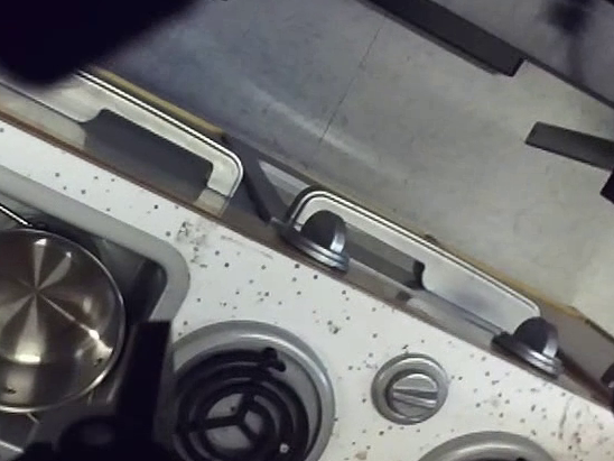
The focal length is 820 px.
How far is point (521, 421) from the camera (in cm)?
60.5
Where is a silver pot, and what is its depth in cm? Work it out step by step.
Pixel: (24, 321)
Opposite edges: (24, 227), (24, 412)
Apparent size = 412 - 227 = 185 px
True size ≈ 12.5 cm
Distance from the camera = focal length · true size / apparent size = 820 · 12.5 / 185 = 55.4 cm
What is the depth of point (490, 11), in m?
0.38
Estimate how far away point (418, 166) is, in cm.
122.4
